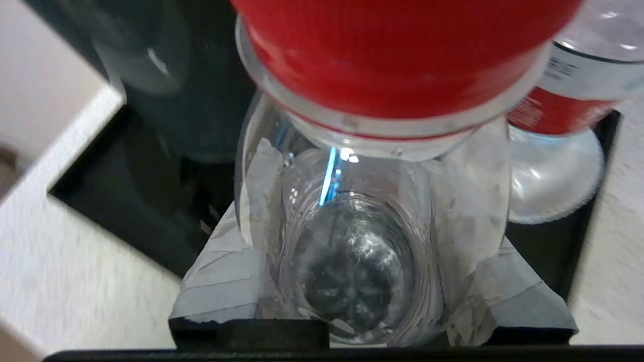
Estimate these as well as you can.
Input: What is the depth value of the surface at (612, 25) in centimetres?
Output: 11.8
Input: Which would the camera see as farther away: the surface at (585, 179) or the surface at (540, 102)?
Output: surface at (585, 179)
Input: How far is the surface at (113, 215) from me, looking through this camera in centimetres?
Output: 24.8
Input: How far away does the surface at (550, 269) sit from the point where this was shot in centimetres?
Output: 20.5
